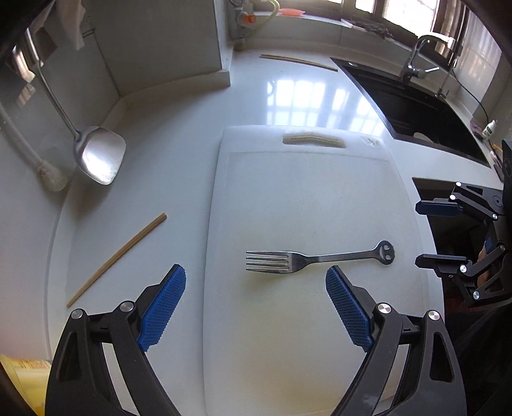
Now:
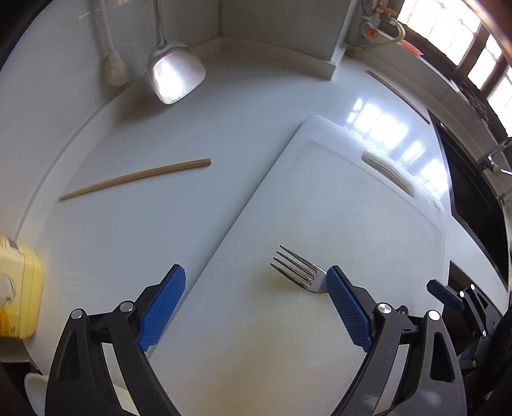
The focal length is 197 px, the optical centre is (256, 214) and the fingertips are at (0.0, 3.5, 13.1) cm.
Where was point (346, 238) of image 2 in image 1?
[299, 216]
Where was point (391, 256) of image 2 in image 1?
[348, 208]
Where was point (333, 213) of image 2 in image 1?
[279, 203]
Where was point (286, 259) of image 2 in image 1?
[257, 260]
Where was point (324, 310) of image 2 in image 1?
[309, 281]
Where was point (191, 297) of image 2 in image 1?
[206, 320]
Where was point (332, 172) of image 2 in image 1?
[261, 169]
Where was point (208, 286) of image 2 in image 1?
[212, 307]
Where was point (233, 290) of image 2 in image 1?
[231, 301]
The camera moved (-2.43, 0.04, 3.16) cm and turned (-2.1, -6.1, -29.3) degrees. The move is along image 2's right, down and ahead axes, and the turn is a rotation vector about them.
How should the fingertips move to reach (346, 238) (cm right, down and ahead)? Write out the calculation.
Same point in image 1: (299, 216)
Lens distortion: too large to triangulate
Depth ≈ 17.6 cm
Right of the camera ≈ 8.7 cm
Down from the camera ≈ 2.3 cm
From the fingertips = (right, down, depth) − fingertips = (8.7, 2.3, 17.6) − (0.0, 3.5, 13.1) = (8.7, -1.2, 4.5) cm
Between the fingers? no
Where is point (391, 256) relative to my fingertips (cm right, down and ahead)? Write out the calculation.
Same point in image 1: (348, 208)
Lens distortion: too large to triangulate
Depth ≈ 17.2 cm
Right of the camera ≈ 14.5 cm
Down from the camera ≈ 4.5 cm
From the fingertips = (right, down, depth) − fingertips = (14.5, 4.5, 17.2) − (0.0, 3.5, 13.1) = (14.5, 1.0, 4.1) cm
Between the fingers? no
